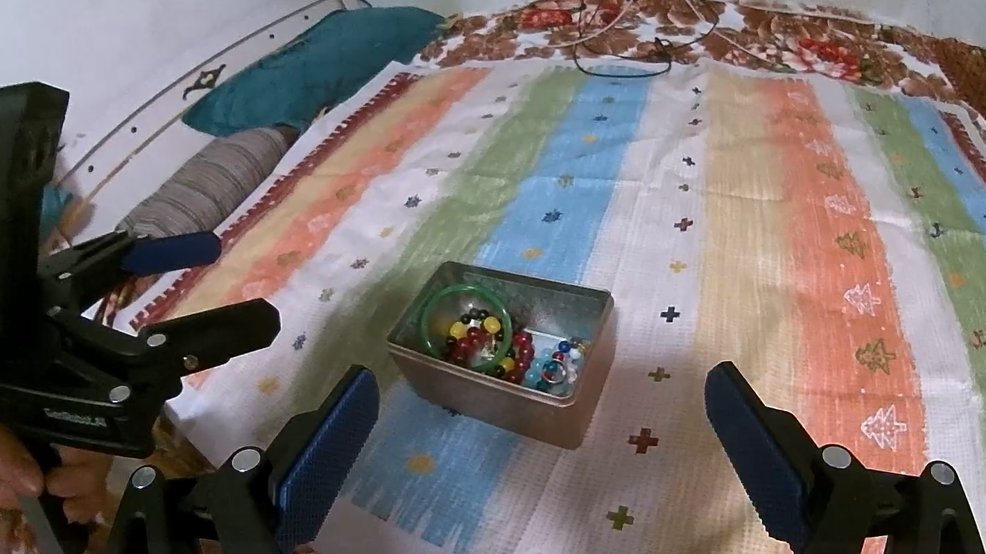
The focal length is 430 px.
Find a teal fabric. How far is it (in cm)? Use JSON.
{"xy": [316, 71], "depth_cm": 79.9}
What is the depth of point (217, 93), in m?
0.771
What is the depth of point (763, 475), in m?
0.076
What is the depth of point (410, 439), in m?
0.287
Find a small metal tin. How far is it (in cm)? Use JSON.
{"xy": [563, 308], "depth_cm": 32.3}
